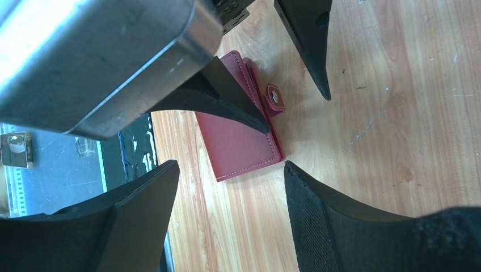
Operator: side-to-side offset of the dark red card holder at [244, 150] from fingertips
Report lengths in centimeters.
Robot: right by 1.1 centimeters
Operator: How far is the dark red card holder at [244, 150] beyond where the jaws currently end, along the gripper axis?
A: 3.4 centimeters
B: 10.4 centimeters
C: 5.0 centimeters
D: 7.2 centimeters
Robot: C
